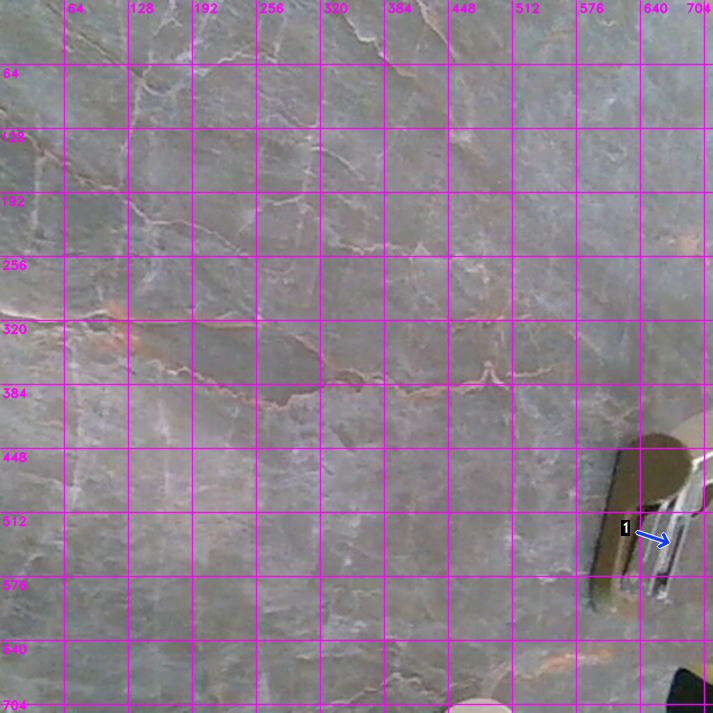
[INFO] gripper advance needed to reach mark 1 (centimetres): 16
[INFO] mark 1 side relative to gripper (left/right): right
